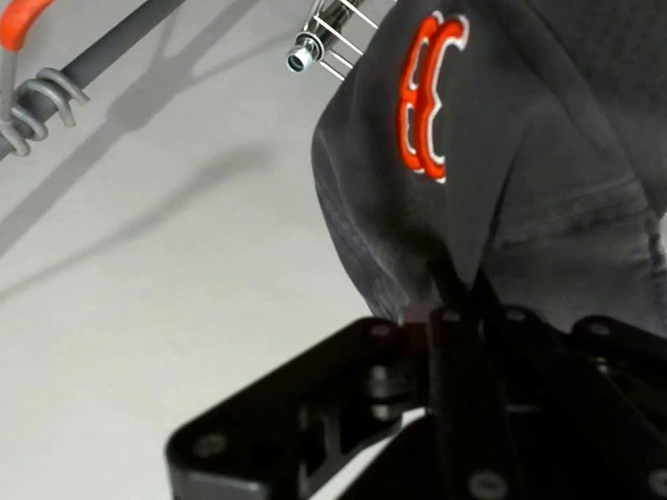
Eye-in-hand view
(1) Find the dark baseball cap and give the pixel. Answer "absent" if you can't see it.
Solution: (578, 244)
